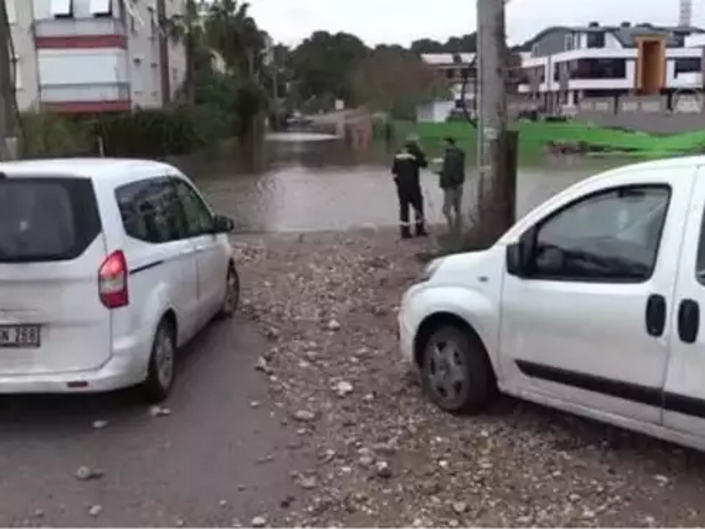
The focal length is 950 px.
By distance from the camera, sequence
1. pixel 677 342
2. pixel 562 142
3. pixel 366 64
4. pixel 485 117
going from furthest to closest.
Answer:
1. pixel 366 64
2. pixel 562 142
3. pixel 485 117
4. pixel 677 342

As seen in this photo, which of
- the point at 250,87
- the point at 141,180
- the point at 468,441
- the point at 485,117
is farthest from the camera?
the point at 250,87

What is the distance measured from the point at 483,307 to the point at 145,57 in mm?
42234

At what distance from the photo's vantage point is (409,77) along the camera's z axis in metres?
61.4

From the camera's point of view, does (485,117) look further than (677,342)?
Yes

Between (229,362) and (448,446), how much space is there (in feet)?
8.37

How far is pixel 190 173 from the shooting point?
33.8 meters

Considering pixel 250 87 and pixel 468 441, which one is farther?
pixel 250 87

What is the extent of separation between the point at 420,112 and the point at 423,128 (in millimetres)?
16856

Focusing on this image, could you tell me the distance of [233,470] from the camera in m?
5.29

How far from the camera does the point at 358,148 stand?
4772cm

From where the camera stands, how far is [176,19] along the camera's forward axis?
51090 millimetres

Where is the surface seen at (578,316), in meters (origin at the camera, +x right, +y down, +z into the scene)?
(1.21, 0.28, 5.11)

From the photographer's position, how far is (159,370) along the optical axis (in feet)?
20.9

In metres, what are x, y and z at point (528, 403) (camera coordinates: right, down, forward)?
(1.12, 0.89, 6.06)

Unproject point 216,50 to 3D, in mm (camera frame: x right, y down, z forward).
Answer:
(-8760, -13779, 60905)

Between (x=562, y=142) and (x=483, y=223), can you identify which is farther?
(x=562, y=142)

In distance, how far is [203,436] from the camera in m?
5.85

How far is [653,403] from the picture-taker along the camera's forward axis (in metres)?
4.78

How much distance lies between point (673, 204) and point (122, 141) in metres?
34.4

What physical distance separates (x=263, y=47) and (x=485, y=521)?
77.7m

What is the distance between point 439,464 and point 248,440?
4.04 feet

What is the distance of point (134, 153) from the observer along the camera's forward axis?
37187mm
